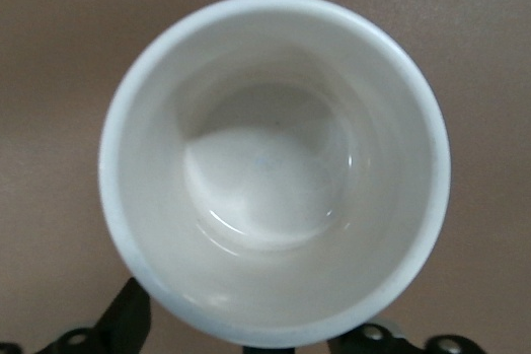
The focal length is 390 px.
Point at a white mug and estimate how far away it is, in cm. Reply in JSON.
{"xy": [276, 161], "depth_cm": 17.6}
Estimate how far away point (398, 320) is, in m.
0.18
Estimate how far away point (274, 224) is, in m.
0.17
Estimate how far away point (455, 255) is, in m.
0.18
